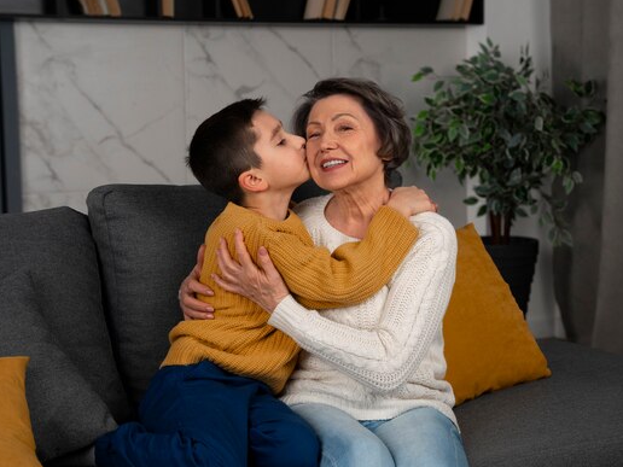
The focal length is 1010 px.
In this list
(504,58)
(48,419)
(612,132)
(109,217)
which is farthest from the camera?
(504,58)

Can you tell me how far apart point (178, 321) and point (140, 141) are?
2.18m

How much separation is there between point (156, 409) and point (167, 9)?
2585mm

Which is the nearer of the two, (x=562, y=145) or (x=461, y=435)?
(x=461, y=435)

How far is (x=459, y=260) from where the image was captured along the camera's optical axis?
2432mm

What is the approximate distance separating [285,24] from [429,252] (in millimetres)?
2686

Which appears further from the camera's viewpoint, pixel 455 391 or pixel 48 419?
pixel 455 391

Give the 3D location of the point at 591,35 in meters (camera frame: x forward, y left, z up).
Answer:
(4.03, -1.12, 0.79)

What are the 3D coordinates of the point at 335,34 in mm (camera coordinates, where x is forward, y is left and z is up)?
(4497, -105, 885)

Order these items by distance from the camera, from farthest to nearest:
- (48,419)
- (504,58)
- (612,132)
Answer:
(504,58), (612,132), (48,419)

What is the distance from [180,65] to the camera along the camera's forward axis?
4.26 m

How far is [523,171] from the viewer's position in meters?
4.13

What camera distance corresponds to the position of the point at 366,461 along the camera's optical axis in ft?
5.72

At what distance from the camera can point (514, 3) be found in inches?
178

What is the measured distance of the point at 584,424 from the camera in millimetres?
2075

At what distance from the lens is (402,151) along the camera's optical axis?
2082 millimetres

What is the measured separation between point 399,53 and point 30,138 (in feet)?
5.52

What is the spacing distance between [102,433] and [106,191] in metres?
0.58

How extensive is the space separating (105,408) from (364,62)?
115 inches

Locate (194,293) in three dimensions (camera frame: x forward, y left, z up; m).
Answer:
(2.01, 0.23, -0.12)

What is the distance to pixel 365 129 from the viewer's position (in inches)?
80.6

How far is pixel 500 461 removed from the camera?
1929 millimetres
